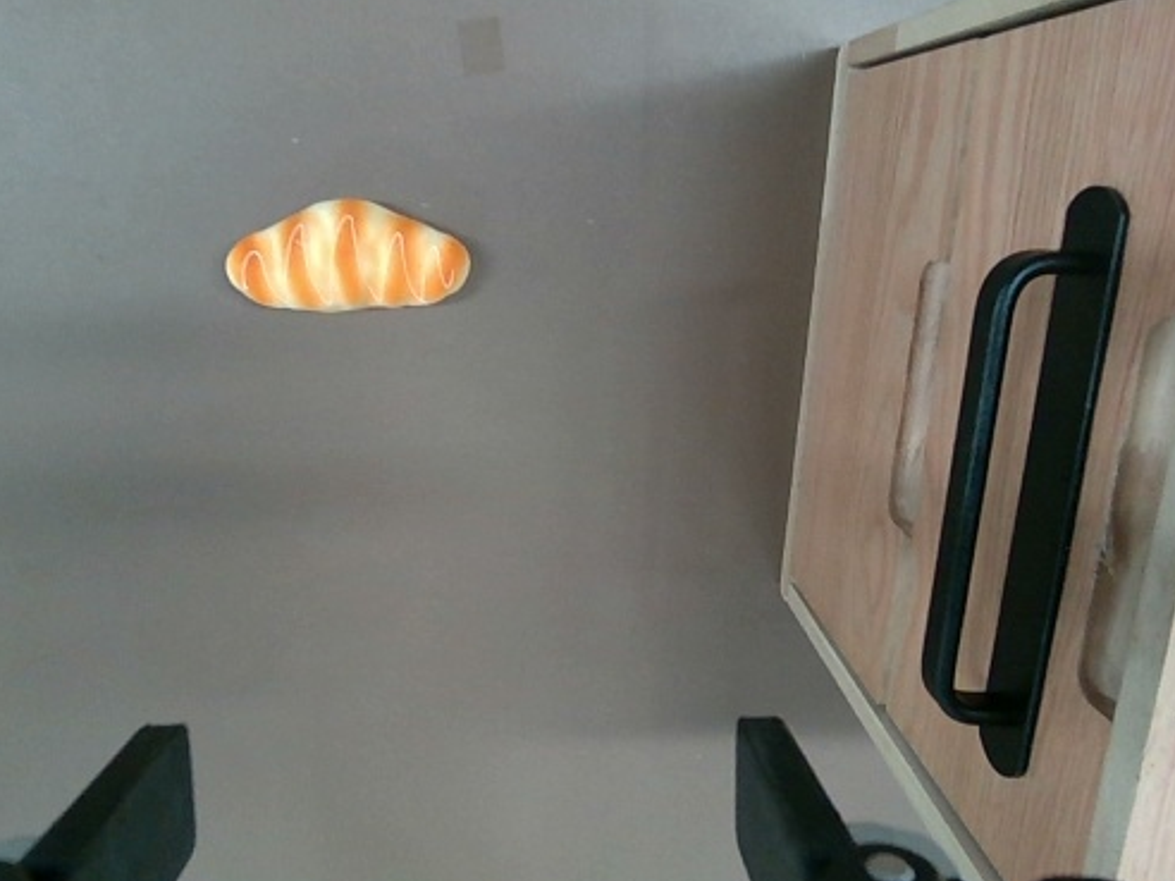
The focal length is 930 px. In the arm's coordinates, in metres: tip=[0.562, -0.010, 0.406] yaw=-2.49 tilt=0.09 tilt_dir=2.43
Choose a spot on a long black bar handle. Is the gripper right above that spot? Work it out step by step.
Long black bar handle: at (1023, 490)
Spot straight below the gripper: (491, 314)
Gap right in the picture ≈ 0.191 m
Gap up in the picture ≈ -0.024 m
Picture right, in the arm's axes = (cos(yaw), sin(yaw)) = (cos(-2.49), sin(-2.49)) = (-0.795, -0.606)
Picture up, in the arm's axes = (-sin(yaw), cos(yaw)) = (0.606, -0.795)
Move = gap right · picture right + gap up · picture up = 0.191 · (-0.795, -0.606) + (-0.024) · (0.606, -0.795) = (-0.166, -0.097) m
New position = tip + move = (0.562, -0.010) + (-0.166, -0.097) = (0.396, -0.107) m
Length of the move = √((-0.166)² + (-0.097)²) = 0.192 m
Lined up (within 0.02 m)? 0.192 ≥ 0.02, so no
